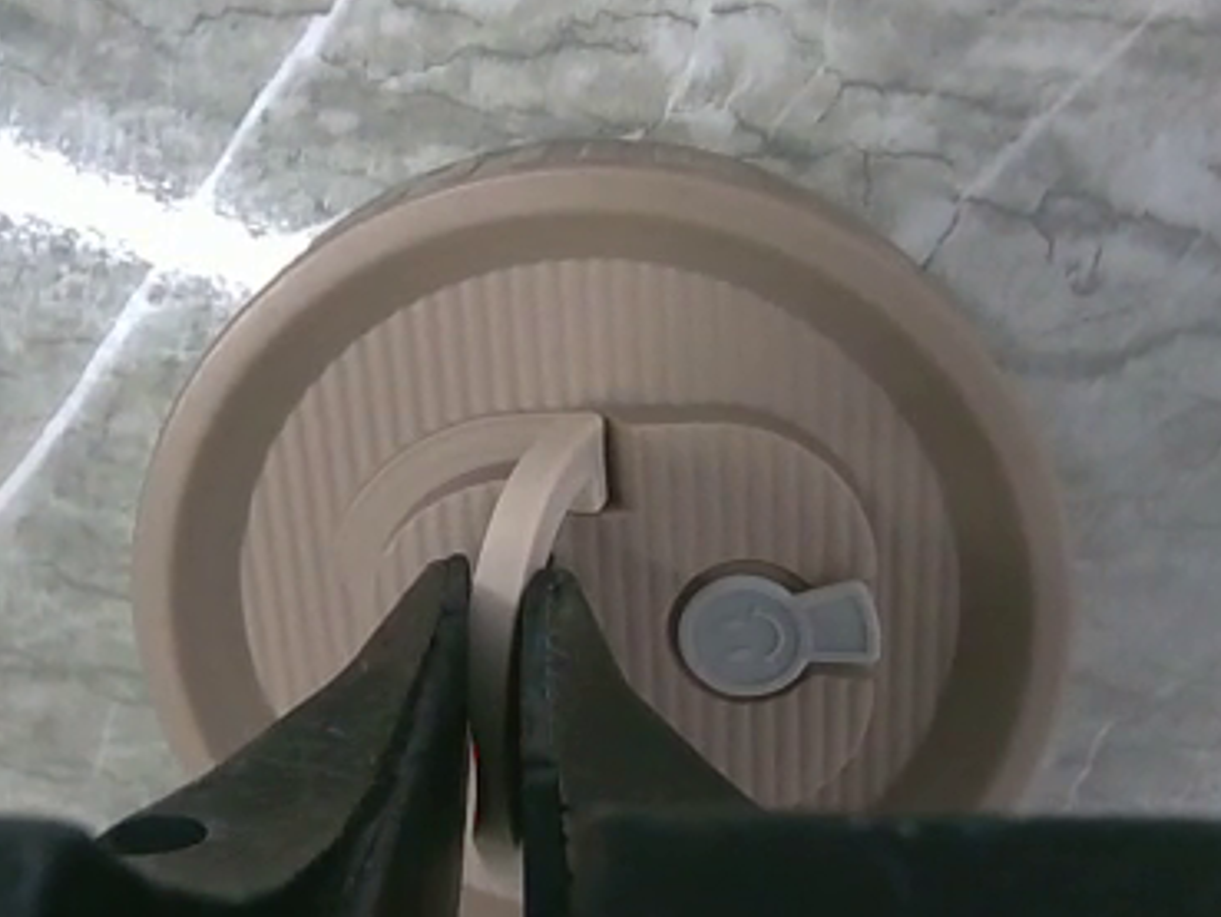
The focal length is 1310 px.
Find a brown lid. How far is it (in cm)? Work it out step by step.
Pixel: (818, 432)
Endpoints: (159, 441), (1055, 495)
Apparent size = sqrt((1055 - 159)^2 + (495 - 441)^2) = 898 px
Real size: about 11.3 cm
Distance from the camera = focal length * real size / apparent size = 1310 * 11.3 / 898 = 16.5 cm
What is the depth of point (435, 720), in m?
0.101
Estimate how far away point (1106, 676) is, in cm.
17.5
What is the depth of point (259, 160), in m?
0.163
